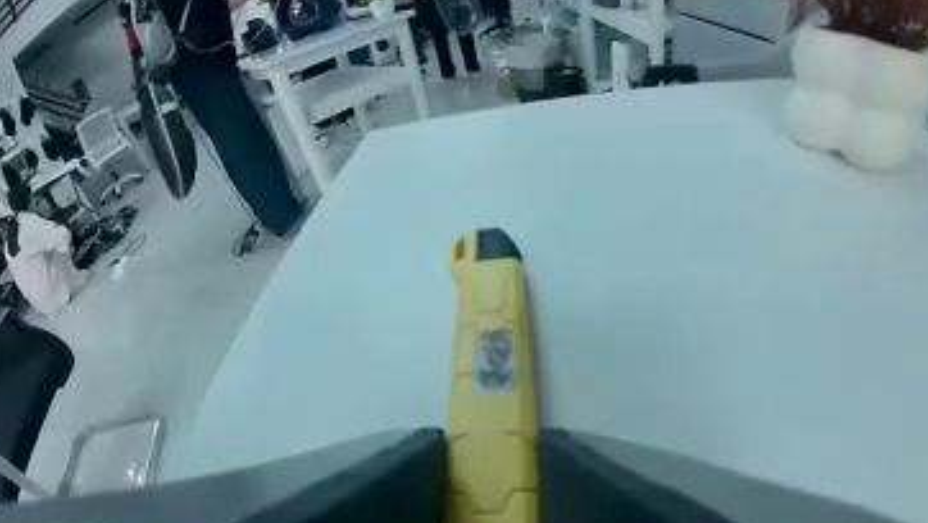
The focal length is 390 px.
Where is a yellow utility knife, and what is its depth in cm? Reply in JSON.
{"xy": [493, 411], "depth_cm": 11.2}
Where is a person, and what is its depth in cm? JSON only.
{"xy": [203, 60], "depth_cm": 120.0}
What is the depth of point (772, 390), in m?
0.116
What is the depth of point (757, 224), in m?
0.181
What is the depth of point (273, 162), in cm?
158.8
